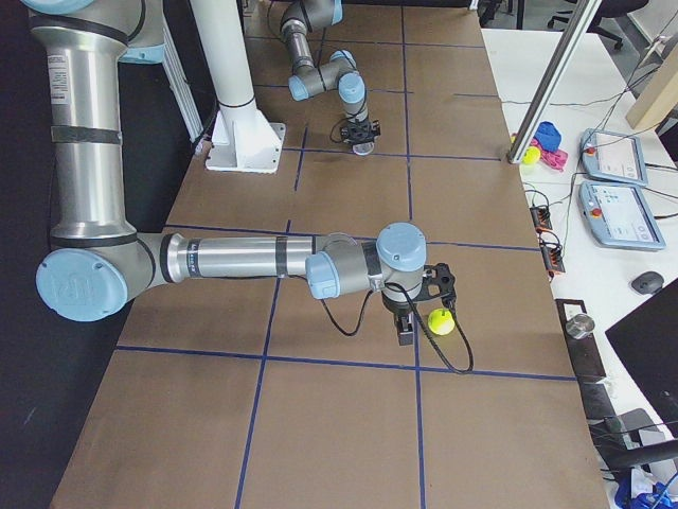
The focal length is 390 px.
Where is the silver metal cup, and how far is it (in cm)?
(578, 326), 107.8 cm
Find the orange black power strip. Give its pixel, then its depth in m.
(552, 253), 1.286 m
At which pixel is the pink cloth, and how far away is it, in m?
(557, 159), 1.571 m
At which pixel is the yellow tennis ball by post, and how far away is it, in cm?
(532, 155), 154.7 cm
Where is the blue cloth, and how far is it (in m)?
(548, 136), 1.661 m
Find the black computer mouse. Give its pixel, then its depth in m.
(649, 281), 1.251 m
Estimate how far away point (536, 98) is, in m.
1.240
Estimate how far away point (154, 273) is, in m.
0.698
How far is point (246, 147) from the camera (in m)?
1.408
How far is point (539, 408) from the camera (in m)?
0.947
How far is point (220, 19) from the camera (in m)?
1.051
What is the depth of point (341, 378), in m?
0.990
